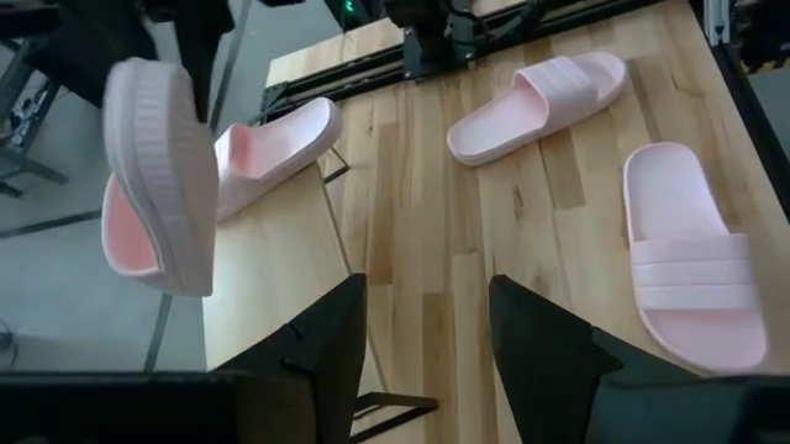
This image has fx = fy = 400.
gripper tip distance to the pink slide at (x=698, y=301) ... 39 centimetres.
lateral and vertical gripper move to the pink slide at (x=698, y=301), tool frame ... Right 28 centimetres, down 14 centimetres.
